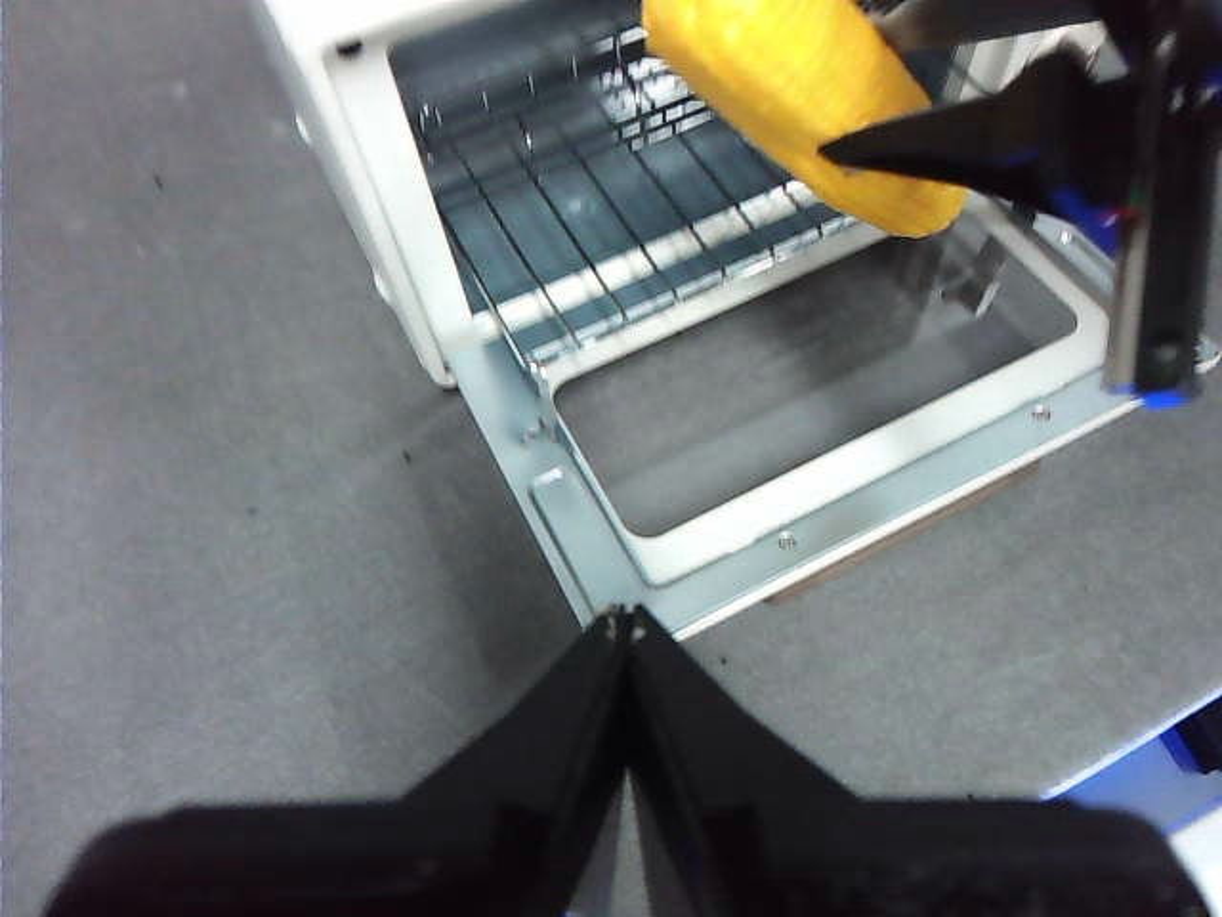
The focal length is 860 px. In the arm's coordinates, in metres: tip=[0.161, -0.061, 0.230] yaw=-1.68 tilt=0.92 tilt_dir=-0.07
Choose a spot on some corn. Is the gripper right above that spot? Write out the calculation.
Corn: pixel (802, 86)
Where the gripper would land: (670, 875)
Gap right in the picture ≈ 0.054 m
Gap up in the picture ≈ 0.207 m
Picture right, in the arm's axes = (cos(yaw), sin(yaw)) = (cos(-1.68), sin(-1.68)) = (-0.109, -0.994)
Picture up, in the arm's axes = (-sin(yaw), cos(yaw)) = (0.994, -0.109)
Move = gap right · picture right + gap up · picture up = 0.054 · (-0.109, -0.994) + 0.207 · (0.994, -0.109) = (0.200, -0.076) m
Goal = tip + move = (0.161, -0.061) + (0.200, -0.076) = (0.361, -0.137) m
Length of the move = √(0.200² + (-0.076)²) = 0.214 m
Lined up (within 0.02 m)? 0.214 ≥ 0.02, so no
